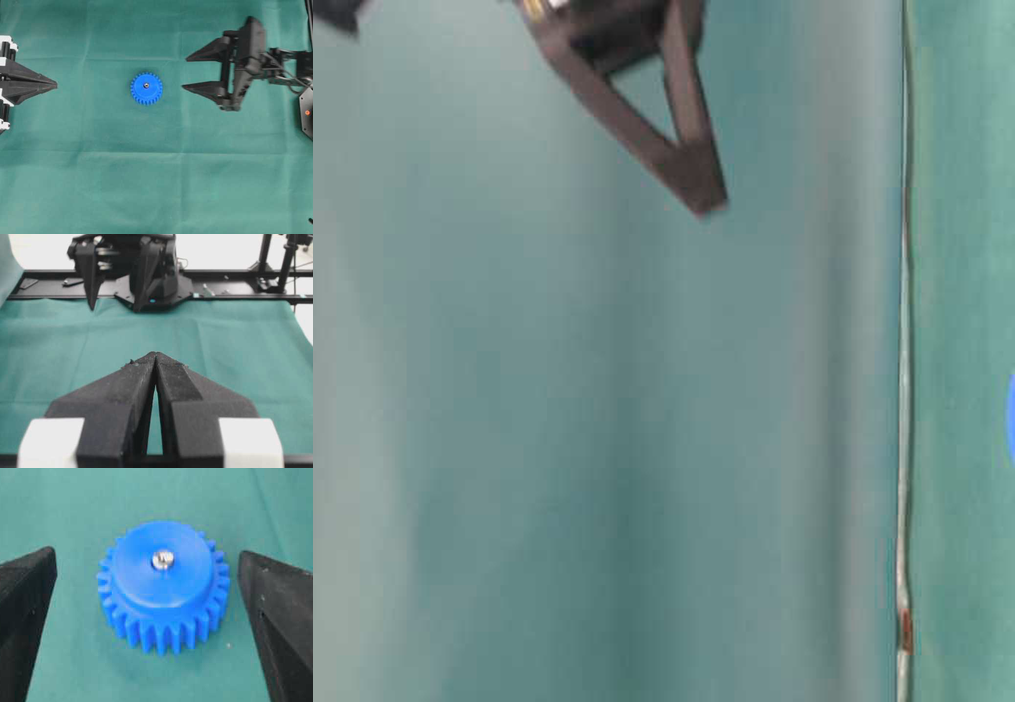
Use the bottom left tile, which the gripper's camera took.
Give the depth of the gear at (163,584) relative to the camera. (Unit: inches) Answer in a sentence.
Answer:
The camera is separated from the gear at (163,584) by 12.4 inches.
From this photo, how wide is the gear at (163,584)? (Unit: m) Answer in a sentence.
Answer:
The gear at (163,584) has a width of 0.077 meters.
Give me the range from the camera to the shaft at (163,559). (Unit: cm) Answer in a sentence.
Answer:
Relative to the camera, the shaft at (163,559) sits at a depth of 32.1 centimeters.
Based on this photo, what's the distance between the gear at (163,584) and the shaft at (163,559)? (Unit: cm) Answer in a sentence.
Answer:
The distance of the gear at (163,584) from the shaft at (163,559) is about 1.5 centimeters.
